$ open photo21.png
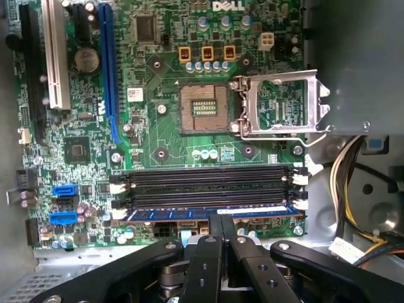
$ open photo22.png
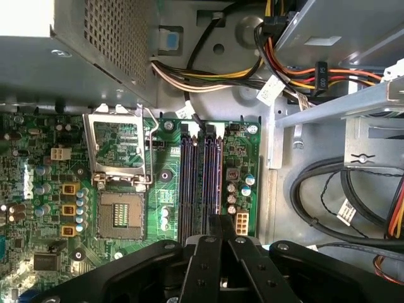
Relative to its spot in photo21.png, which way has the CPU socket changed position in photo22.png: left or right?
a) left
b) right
a
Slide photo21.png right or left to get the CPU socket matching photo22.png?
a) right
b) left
b
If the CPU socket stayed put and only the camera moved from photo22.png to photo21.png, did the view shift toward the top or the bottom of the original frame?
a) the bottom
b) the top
a
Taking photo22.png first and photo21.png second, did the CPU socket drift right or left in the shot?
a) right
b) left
a
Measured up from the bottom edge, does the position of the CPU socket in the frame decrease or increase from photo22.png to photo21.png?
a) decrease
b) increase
b
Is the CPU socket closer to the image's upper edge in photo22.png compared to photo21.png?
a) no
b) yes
a
